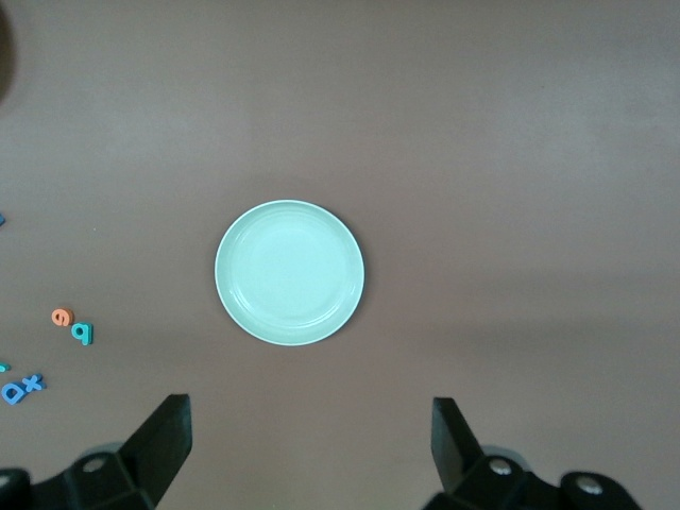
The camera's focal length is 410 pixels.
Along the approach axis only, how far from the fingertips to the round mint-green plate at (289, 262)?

40.0 centimetres forward.

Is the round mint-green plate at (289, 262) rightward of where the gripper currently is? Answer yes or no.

no

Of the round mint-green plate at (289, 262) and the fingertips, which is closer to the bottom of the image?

The fingertips.

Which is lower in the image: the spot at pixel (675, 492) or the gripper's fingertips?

The spot at pixel (675, 492).

